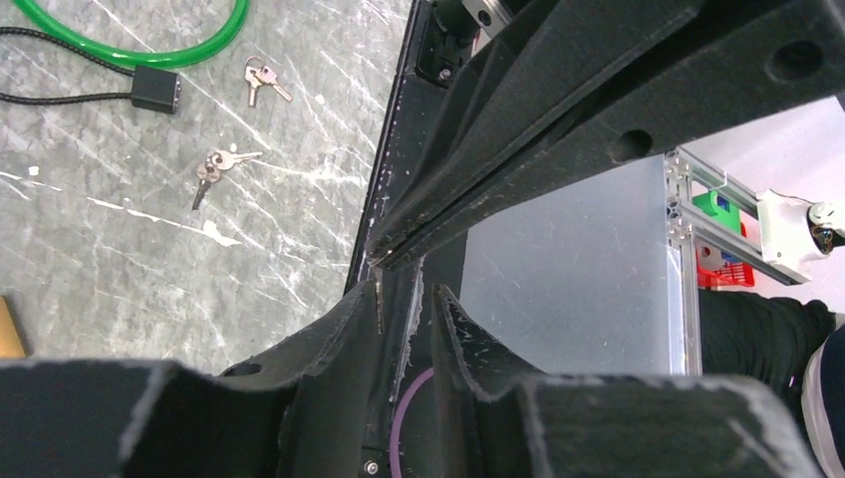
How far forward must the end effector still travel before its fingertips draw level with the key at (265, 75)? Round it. Roughly 0.31 m ahead of the tips.
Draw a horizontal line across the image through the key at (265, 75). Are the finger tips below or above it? In the image, the finger tips are below the key at (265, 75).
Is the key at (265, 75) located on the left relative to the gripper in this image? Yes
